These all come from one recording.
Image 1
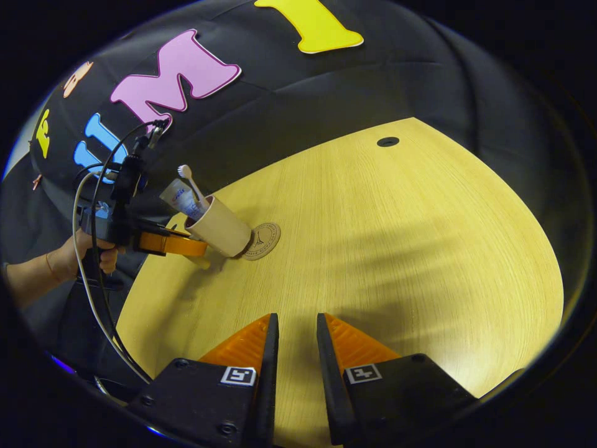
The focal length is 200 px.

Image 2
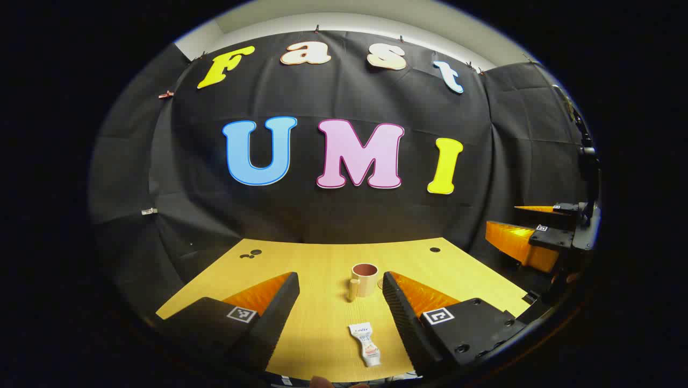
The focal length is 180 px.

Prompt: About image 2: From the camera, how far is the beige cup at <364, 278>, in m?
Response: 0.403

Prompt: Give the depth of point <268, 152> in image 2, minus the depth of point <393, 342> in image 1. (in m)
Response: 0.485

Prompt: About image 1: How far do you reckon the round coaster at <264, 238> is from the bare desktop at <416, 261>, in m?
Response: 0.261

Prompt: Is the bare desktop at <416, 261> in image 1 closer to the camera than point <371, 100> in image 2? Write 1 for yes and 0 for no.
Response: 1

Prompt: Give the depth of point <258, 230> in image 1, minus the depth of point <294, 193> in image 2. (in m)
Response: -0.316

